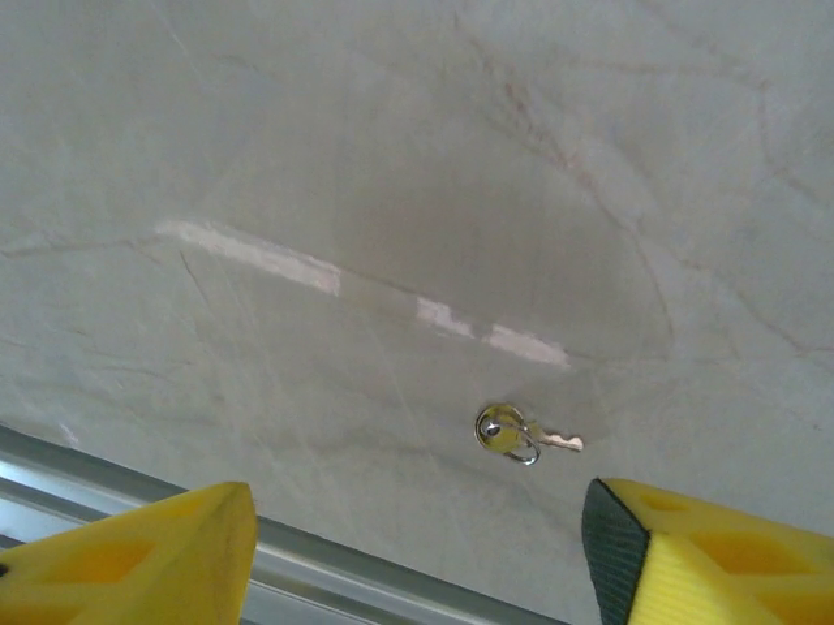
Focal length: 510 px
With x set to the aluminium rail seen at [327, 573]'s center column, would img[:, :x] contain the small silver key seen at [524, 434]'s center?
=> no
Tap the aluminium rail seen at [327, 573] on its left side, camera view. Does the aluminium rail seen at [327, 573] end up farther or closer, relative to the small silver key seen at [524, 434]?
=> closer
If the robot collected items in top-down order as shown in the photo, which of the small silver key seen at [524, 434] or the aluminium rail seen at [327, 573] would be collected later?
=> the aluminium rail
